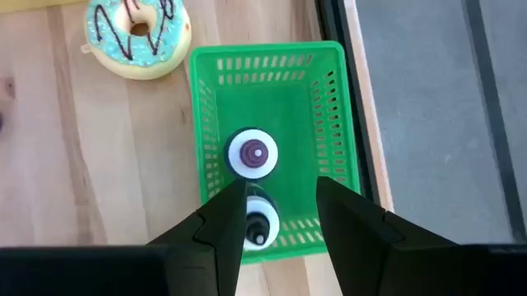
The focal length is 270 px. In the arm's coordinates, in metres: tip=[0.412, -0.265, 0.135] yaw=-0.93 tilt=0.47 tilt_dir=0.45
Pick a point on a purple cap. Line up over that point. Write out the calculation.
Purple cap: at (253, 151)
Where the gripper would land: (259, 181)
Gap right in the picture ≈ -0.012 m
Gap up in the picture ≈ 0.018 m
Picture right, in the arm's axes = (cos(yaw), sin(yaw)) = (cos(-0.93), sin(-0.93)) = (0.598, -0.802)
Picture up, in the arm's axes = (-sin(yaw), cos(yaw)) = (0.802, 0.598)
Move = gap right × picture right + gap up × picture up = -0.012 × (0.598, -0.802) + 0.018 × (0.802, 0.598) = (0.007, 0.020) m
New position = tip + move = (0.412, -0.265) + (0.007, 0.020) = (0.419, -0.245) m
Length of the move = √(0.007² + 0.020²) = 0.021 m
Lined up before moving (within 0.02 m)? 0.021 ≥ 0.02, so no
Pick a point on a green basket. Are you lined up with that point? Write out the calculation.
Green basket: at (268, 86)
Where the gripper would land: (259, 181)
Gap right in the picture ≈ 0.008 m
Gap up in the picture ≈ 0.085 m
Picture right, in the arm's axes = (cos(yaw), sin(yaw)) = (cos(-0.93), sin(-0.93)) = (0.598, -0.802)
Picture up, in the arm's axes = (-sin(yaw), cos(yaw)) = (0.802, 0.598)
Move = gap right × picture right + gap up × picture up = 0.008 × (0.598, -0.802) + 0.085 × (0.802, 0.598) = (0.073, 0.044) m
New position = tip + move = (0.412, -0.265) + (0.073, 0.044) = (0.485, -0.221) m
Length of the move = √(0.073² + 0.044²) = 0.085 m
Lined up (within 0.02 m)? 0.085 ≥ 0.02, so no
